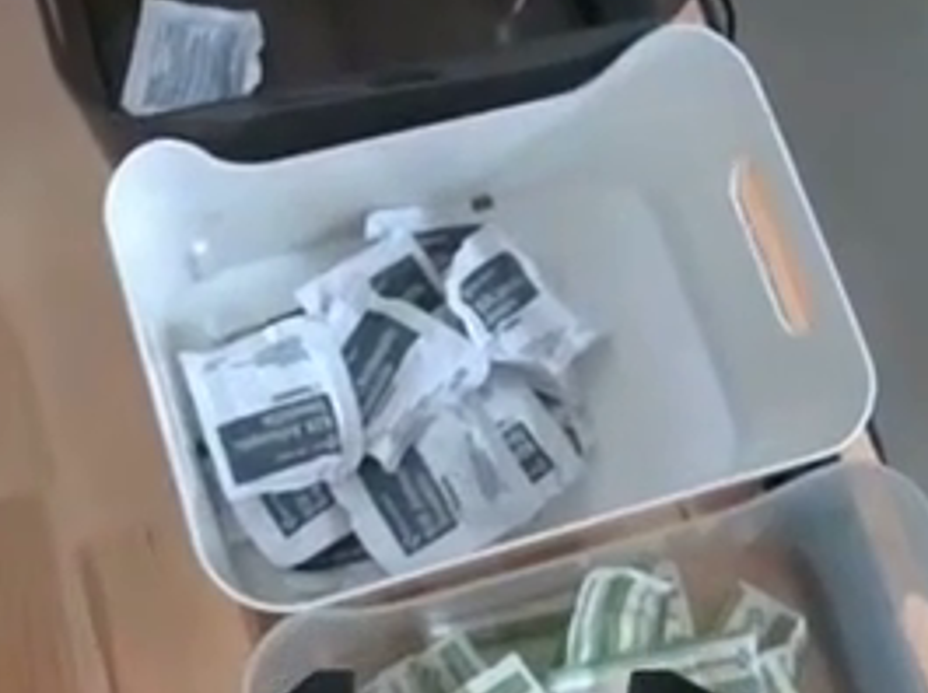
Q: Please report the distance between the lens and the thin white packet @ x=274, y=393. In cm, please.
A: 35.1 cm.
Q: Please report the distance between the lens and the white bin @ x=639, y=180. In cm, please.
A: 39.4 cm.
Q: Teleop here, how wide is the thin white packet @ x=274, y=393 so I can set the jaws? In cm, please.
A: 4.7 cm.
